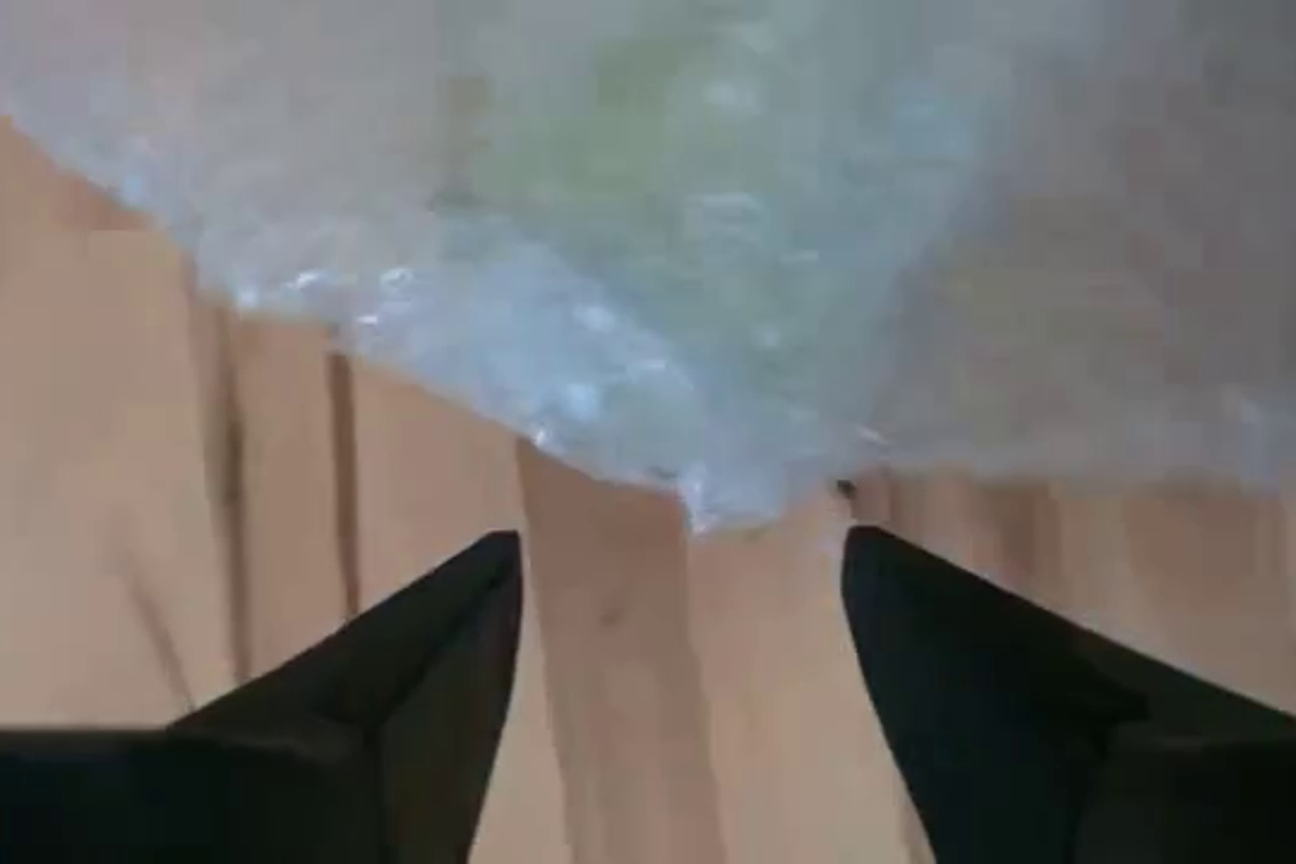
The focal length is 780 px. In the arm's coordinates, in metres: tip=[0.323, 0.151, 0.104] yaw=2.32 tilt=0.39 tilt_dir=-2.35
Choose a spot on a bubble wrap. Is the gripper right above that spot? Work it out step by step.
Bubble wrap: at (783, 243)
Where the gripper would land: (671, 511)
Offset right in the picture ≈ 0.033 m
Offset up in the picture ≈ 0.078 m
Picture right, in the arm's axes = (cos(yaw), sin(yaw)) = (cos(2.32), sin(2.32)) = (-0.681, 0.732)
Picture up, in the arm's axes = (-sin(yaw), cos(yaw)) = (-0.732, -0.681)
Move = offset right × picture right + offset up × picture up = 0.033 × (-0.681, 0.732) + 0.078 × (-0.732, -0.681) = (-0.080, -0.029) m
New position = tip + move = (0.323, 0.151) + (-0.080, -0.029) = (0.243, 0.122) m
Length of the move = √((-0.080)² + (-0.029)²) = 0.085 m
Lined up (within 0.02 m)? 0.085 ≥ 0.02, so no
